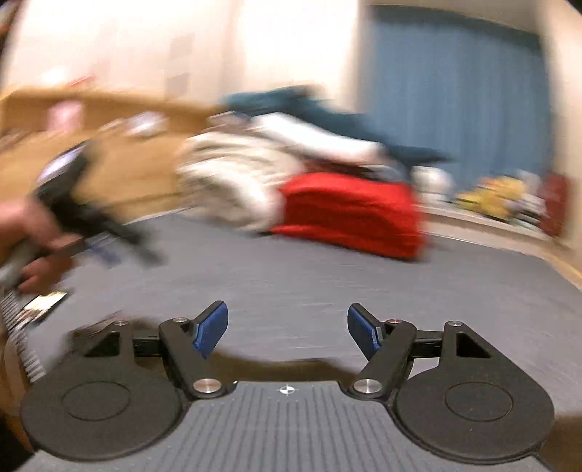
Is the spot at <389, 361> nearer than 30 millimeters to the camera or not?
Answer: No
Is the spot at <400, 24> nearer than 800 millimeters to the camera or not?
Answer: No
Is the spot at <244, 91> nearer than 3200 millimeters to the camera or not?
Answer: Yes
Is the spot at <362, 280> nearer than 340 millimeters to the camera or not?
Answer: No
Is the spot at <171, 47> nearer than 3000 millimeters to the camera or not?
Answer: Yes
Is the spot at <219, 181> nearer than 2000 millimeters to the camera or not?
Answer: Yes
